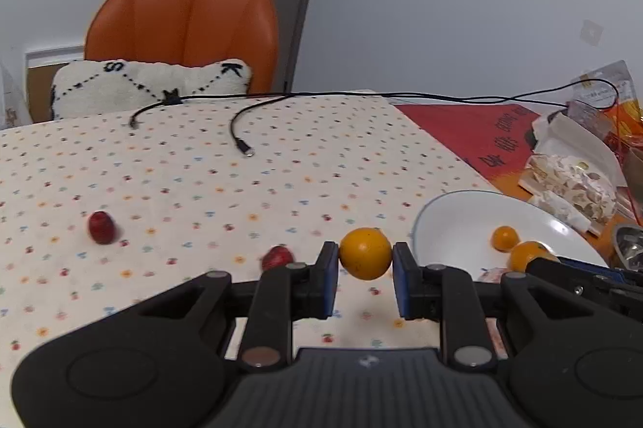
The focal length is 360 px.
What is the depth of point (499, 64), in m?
0.940
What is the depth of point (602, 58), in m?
0.700
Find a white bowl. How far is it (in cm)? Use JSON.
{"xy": [456, 225], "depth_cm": 32.2}
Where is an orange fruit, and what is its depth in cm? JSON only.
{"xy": [364, 249], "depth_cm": 15.0}
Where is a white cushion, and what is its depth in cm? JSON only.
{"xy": [85, 87], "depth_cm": 56.8}
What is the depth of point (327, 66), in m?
1.612
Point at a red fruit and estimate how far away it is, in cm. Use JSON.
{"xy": [102, 230], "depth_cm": 21.5}
